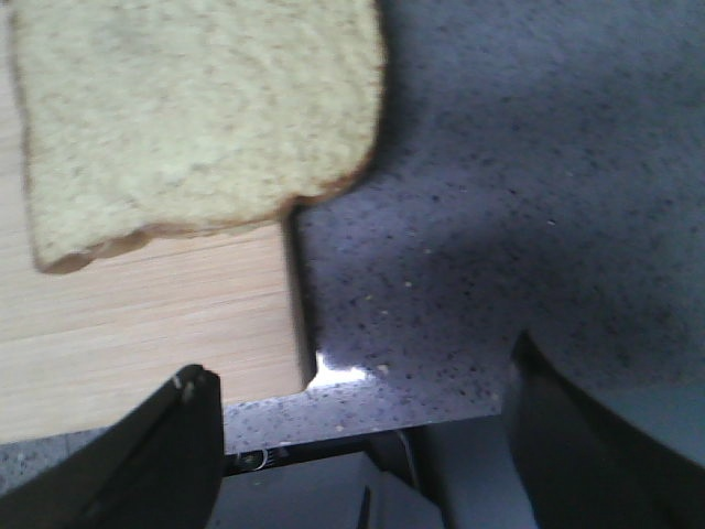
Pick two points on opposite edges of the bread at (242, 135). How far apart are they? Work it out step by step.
Real size ≈ 13.9 cm
Edges: (26, 135), (375, 135)
Size in the image = 375 − 26 = 349 px
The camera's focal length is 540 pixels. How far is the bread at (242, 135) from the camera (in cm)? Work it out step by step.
Distance from the camera = focal length × real size / size in the image = 540 × 13.9 / 349 = 21.5 cm
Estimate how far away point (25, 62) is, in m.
0.221
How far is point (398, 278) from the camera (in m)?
0.230
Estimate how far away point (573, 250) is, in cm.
22.4
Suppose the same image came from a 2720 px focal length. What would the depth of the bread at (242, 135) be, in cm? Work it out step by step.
Distance from the camera = focal length × real size / size in the image = 2720 × 13.9 / 349 = 108.3 cm
